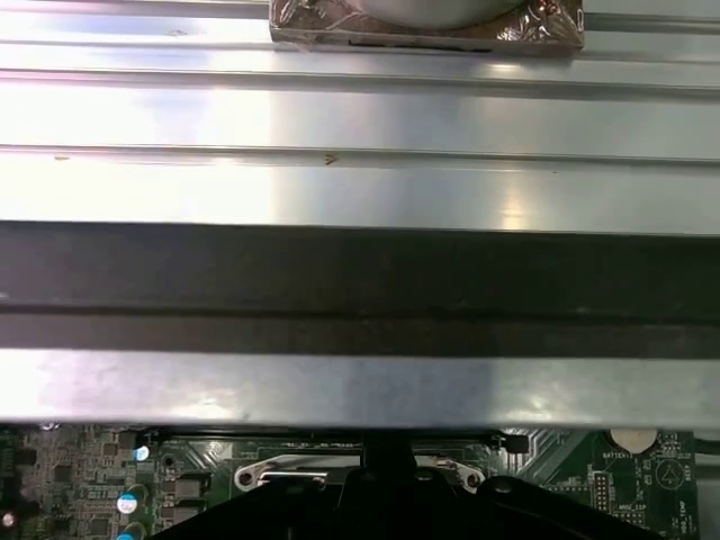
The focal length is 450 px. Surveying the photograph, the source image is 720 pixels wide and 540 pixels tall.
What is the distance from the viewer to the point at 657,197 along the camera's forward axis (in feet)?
0.758

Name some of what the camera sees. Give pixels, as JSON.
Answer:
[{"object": "lever", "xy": [287, 474]}]

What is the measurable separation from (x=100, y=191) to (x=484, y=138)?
0.197 metres

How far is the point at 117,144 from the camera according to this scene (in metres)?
0.222

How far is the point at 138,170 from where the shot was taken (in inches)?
8.86

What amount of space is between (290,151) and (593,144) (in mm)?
158

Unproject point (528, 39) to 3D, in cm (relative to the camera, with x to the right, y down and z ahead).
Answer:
(8.6, -11.9, 22.4)

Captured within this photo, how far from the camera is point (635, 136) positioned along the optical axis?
0.234m

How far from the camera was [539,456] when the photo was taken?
187 millimetres

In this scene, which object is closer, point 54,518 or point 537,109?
point 54,518

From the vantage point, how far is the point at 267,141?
22.7cm

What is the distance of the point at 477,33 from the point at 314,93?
88mm

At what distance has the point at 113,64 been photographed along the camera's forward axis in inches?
8.85

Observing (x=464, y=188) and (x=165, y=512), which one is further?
(x=464, y=188)

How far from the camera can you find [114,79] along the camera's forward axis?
0.225m

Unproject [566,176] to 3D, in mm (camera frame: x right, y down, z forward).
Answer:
(109, -52, 232)

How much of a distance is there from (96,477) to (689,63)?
35.2 cm
